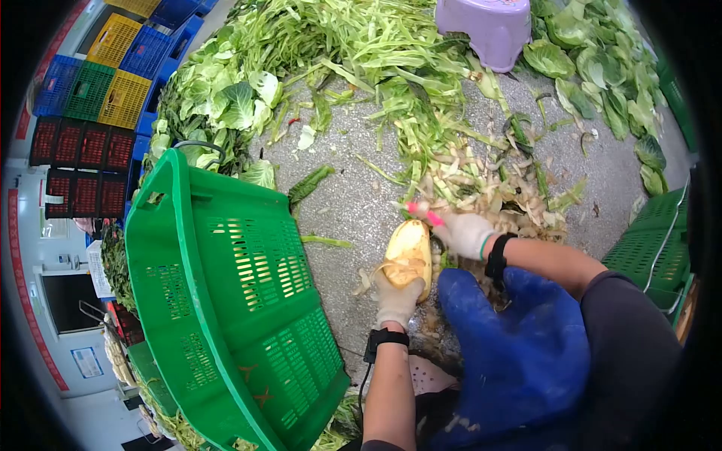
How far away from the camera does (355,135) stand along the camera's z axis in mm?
565

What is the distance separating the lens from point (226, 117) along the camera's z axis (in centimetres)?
67.0

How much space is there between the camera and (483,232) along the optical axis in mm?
364

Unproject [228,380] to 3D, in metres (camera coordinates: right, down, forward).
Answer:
(-0.176, 0.226, 0.232)

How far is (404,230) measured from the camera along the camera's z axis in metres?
0.458

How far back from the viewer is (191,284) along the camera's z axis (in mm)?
252

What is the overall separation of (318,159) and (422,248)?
0.356m

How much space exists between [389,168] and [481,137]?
239 mm

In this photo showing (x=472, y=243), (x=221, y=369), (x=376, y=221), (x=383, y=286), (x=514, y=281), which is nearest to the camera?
(x=221, y=369)

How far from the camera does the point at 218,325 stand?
0.258 meters

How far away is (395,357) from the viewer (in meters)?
0.327

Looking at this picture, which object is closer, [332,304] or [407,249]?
[407,249]

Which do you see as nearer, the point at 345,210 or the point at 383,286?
the point at 383,286

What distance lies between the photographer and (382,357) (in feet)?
1.094

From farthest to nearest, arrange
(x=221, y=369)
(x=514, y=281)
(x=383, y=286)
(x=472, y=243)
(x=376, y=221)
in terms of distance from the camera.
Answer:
(x=376, y=221)
(x=383, y=286)
(x=472, y=243)
(x=514, y=281)
(x=221, y=369)

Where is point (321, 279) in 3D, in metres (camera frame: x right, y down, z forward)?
(-0.086, 0.157, 0.596)

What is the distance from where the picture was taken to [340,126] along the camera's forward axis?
0.581m

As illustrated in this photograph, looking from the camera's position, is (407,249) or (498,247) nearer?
(498,247)

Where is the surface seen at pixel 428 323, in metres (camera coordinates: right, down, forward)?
(0.176, 0.243, 0.487)

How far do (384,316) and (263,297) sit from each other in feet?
0.741

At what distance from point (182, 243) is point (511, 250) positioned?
0.503m

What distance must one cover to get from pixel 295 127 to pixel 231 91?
12.44 inches

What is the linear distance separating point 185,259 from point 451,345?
0.570 m
